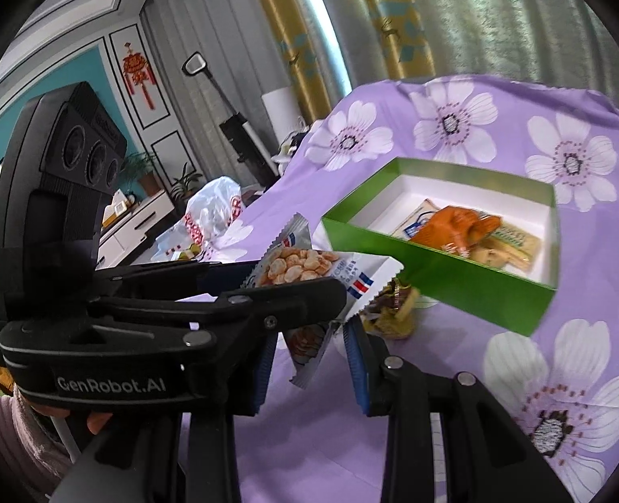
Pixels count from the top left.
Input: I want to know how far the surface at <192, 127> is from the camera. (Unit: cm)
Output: It's about 192.3 centimetres away.
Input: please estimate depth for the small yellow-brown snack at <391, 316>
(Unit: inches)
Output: About 8.1 inches from the camera.
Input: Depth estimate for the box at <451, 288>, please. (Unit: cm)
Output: 20.6 centimetres, roughly.
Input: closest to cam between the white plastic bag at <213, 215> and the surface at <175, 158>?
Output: The white plastic bag at <213, 215>.
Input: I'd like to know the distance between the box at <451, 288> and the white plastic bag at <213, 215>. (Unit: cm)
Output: 79.6 centimetres or so.
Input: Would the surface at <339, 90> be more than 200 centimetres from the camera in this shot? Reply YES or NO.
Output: NO
